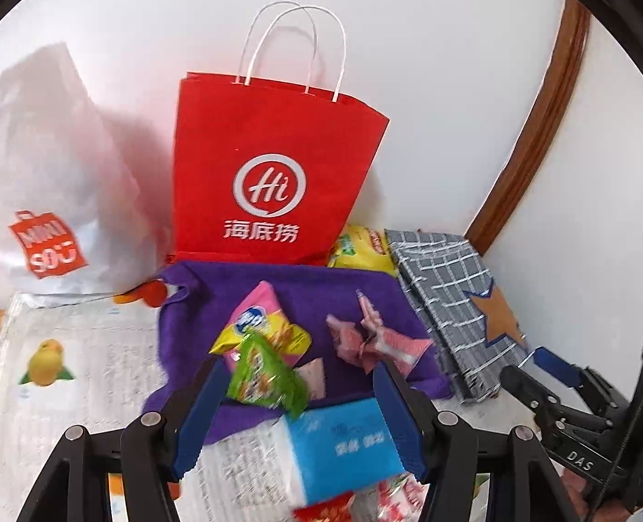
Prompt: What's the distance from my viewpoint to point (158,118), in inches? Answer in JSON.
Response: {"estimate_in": 11.6}

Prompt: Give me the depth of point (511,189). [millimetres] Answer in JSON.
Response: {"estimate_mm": 568}

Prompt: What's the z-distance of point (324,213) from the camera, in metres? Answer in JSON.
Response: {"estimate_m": 0.363}

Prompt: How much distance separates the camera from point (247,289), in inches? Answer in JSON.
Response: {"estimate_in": 15.0}

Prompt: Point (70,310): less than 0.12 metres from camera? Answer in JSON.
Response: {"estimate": false}

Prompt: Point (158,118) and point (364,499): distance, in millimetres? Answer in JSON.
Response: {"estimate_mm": 517}

